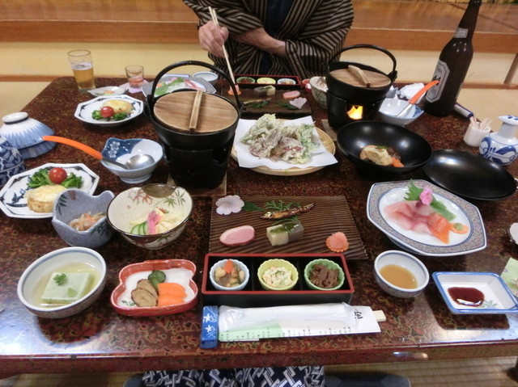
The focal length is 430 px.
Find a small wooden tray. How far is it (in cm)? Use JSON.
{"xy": [311, 221], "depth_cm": 70.9}
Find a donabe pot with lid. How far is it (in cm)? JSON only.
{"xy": [193, 114], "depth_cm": 69.2}
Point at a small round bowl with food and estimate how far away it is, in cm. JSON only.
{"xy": [384, 147], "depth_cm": 85.1}
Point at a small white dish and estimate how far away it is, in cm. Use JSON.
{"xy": [425, 239], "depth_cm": 67.3}
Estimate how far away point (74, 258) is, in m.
0.61
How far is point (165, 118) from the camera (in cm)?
69.8
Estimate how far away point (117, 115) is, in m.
0.96
